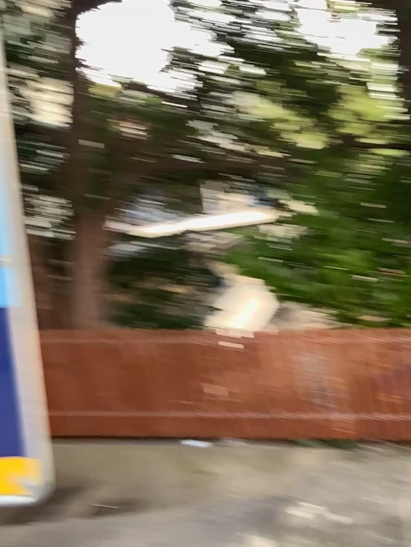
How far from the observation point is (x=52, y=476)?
202 centimetres

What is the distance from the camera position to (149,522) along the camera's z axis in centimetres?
260

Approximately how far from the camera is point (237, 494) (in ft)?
8.46

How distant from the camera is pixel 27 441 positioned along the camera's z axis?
198cm

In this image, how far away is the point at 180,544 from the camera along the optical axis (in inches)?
93.3

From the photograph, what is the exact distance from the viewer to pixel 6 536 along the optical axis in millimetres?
2750

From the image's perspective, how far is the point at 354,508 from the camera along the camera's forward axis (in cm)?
218

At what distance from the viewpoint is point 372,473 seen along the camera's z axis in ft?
7.61

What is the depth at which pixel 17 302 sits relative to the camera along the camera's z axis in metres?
1.94
